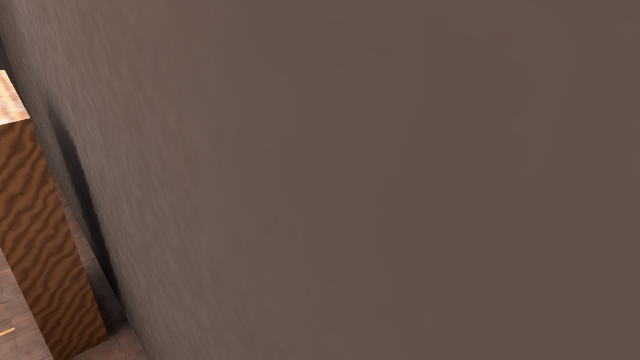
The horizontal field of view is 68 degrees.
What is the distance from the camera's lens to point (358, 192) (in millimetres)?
267

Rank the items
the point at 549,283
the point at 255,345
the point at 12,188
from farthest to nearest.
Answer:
1. the point at 12,188
2. the point at 255,345
3. the point at 549,283

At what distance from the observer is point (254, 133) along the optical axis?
35.2cm

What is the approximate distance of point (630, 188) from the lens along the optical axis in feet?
0.482

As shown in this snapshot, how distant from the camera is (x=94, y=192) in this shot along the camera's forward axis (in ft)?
4.176

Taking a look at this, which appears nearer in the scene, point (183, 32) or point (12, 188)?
point (183, 32)

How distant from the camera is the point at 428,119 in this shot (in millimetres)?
206

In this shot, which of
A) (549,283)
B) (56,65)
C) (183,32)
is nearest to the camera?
(549,283)

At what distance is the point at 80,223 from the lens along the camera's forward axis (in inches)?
80.54

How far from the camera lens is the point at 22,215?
1263 mm

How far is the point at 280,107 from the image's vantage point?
30.7cm

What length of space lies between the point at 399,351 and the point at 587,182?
17.1 centimetres

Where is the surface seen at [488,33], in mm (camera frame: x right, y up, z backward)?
(60, 53, -169)

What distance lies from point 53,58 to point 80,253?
1.164 meters

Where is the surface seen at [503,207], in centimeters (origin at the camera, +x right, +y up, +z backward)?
(7.4, -1.1, -18.9)

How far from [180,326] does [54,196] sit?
0.667 meters

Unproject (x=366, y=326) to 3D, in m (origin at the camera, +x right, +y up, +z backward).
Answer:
(0.031, -0.096, -0.310)

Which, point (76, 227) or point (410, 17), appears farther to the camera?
point (76, 227)

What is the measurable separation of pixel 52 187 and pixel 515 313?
1346mm

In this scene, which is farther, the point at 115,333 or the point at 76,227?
the point at 76,227

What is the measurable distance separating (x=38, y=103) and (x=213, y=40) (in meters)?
1.744

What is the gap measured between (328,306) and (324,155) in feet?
0.408

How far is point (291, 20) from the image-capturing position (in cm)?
26.5
